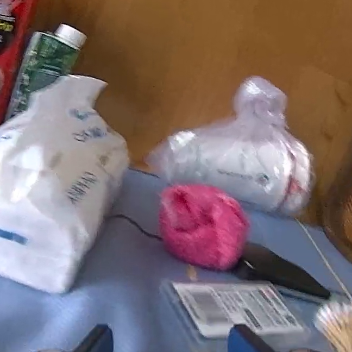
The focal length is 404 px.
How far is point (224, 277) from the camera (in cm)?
28.5
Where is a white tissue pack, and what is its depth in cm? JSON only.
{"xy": [29, 187], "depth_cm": 18.1}
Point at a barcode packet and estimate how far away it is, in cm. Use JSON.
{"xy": [235, 303], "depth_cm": 24.2}
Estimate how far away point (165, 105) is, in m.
0.48
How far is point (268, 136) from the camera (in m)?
0.43
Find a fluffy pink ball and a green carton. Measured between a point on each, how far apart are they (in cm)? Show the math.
Fluffy pink ball: at (202, 225), depth ≈ 26.9 cm
Green carton: at (45, 70), depth ≈ 33.9 cm
Difference across the image ≈ 20.2 cm
Depth difference = 33.9 - 26.9 = 7.0 cm
Straight-line distance = √(difference across the image² + depth difference²) = √(20.2² + 7.0²) = 21.4 cm
